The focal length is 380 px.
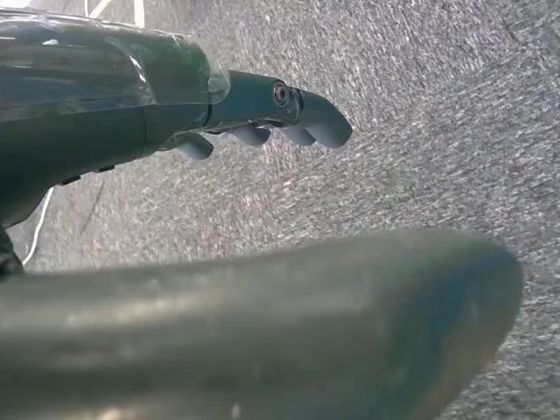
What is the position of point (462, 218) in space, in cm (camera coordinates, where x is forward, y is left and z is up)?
(22.7, -10.8, -0.5)

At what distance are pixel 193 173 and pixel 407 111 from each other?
0.666 ft

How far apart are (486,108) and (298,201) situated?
0.451 ft

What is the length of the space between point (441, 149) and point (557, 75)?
69 millimetres

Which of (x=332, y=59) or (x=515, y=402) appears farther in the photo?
(x=332, y=59)

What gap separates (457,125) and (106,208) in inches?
14.93

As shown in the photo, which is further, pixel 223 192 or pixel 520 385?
pixel 223 192

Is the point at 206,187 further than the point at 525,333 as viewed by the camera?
Yes

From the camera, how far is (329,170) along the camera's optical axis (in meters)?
0.283

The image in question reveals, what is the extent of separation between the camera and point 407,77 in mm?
261

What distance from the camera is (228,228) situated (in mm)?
328

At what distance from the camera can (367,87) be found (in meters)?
0.276

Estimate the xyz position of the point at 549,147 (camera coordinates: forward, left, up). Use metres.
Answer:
(0.209, -0.146, 0.034)

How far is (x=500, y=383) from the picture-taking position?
0.202 m

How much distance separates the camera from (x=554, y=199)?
0.668 ft

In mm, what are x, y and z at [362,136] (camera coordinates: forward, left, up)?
(272, -59, 53)

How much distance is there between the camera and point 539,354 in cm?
19.5

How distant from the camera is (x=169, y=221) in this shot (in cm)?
37.3

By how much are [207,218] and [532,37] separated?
0.267m

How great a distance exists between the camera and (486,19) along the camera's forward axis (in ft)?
0.782
